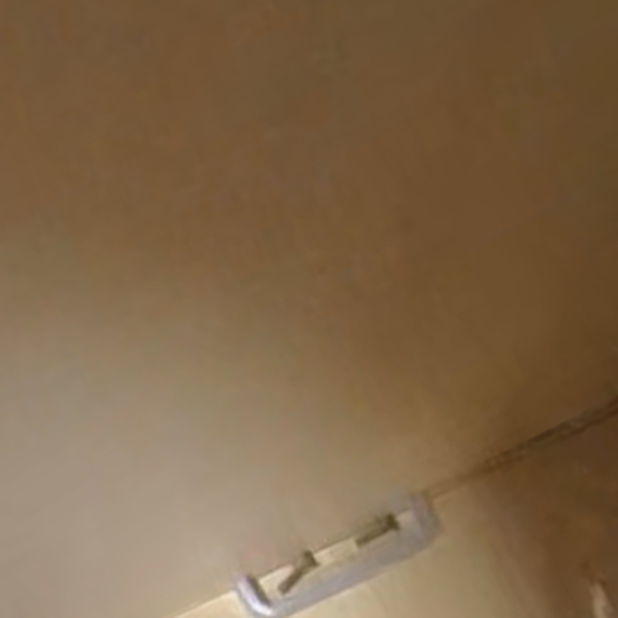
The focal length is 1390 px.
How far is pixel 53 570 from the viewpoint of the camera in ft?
1.736

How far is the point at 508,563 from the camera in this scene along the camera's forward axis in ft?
2.220

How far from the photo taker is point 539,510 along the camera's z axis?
2.294 feet

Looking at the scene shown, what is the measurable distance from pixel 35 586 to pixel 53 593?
20 millimetres

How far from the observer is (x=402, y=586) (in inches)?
25.83

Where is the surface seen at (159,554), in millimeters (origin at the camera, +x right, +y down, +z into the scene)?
(-61, 99, 572)

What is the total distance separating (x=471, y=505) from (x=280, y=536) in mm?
113

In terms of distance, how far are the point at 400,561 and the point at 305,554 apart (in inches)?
1.76

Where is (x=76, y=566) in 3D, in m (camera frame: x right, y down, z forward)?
(-0.090, 0.099, 0.540)

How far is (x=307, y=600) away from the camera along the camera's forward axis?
645mm

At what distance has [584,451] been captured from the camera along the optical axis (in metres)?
0.723

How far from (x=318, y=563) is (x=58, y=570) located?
163mm

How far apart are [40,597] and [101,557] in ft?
0.093

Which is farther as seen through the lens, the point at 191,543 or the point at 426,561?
the point at 426,561

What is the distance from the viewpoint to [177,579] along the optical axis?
606mm

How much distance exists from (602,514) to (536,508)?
0.034m

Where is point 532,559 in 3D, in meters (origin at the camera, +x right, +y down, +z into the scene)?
(0.105, 0.118, 0.683)

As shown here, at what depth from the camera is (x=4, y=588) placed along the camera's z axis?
0.513m

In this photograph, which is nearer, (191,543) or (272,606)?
(191,543)

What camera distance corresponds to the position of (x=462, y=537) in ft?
2.223
